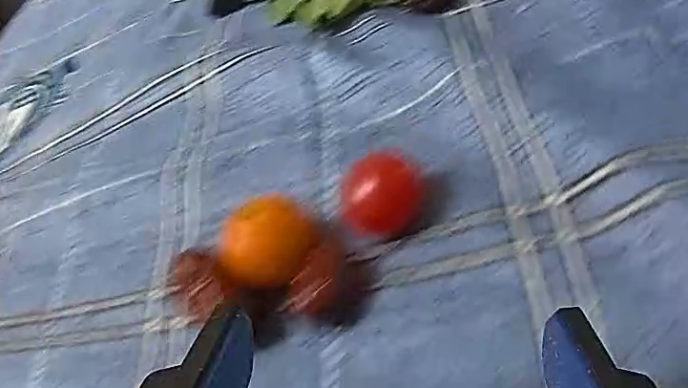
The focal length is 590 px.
Query: Would you mind estimating how wide the red tomato is? Measure in mm.
Result: 30 mm
Query: Estimate the distance between the camera and the red tomato. Measure in mm.
Result: 208 mm
